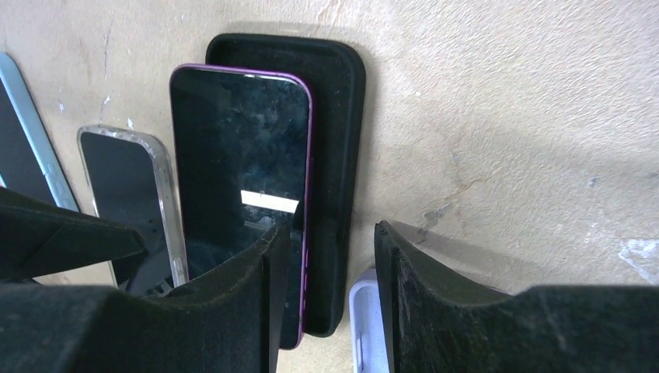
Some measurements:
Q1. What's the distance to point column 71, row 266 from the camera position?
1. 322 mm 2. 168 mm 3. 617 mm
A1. 2.

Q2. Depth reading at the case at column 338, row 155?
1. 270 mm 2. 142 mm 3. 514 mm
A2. 2.

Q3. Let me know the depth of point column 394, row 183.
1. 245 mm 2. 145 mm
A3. 2.

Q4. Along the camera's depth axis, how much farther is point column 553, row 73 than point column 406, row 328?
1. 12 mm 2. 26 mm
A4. 2.

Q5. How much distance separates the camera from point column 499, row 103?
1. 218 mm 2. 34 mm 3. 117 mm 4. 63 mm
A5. 3.

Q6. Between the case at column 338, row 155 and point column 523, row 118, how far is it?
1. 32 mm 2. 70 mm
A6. 2.

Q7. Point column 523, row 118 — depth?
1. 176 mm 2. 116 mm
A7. 2.

